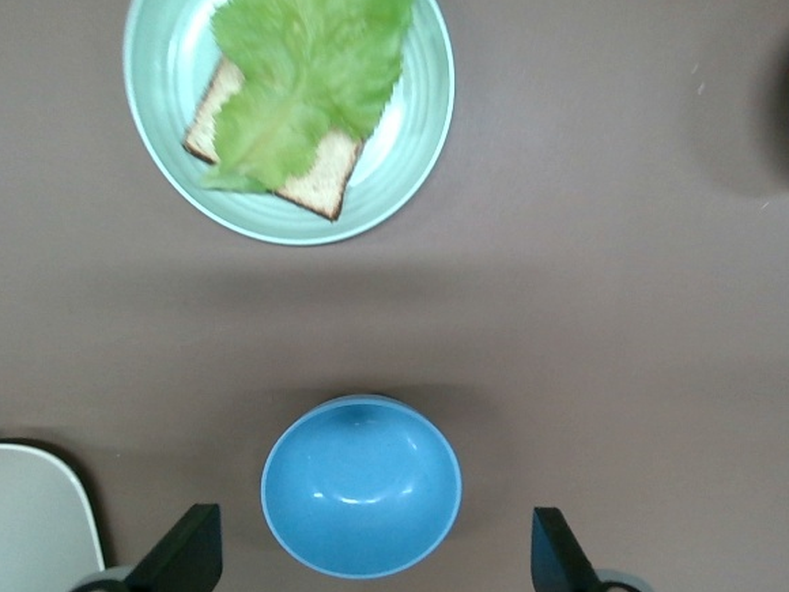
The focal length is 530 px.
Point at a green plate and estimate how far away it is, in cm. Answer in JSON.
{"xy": [170, 48], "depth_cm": 32.4}
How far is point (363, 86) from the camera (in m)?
0.310
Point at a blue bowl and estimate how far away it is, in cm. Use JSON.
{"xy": [361, 486], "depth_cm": 39.7}
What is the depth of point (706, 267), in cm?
39.6
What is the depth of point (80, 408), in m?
0.378
